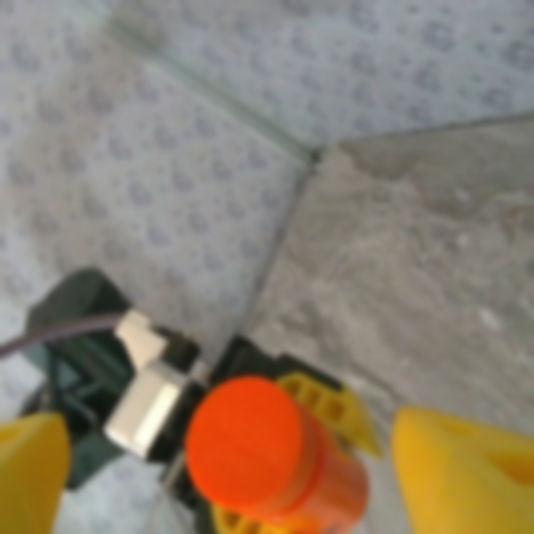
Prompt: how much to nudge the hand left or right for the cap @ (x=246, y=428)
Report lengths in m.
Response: Right: 0.007 meters

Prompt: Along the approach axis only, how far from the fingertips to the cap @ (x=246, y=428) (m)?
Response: Roughly 0.055 meters

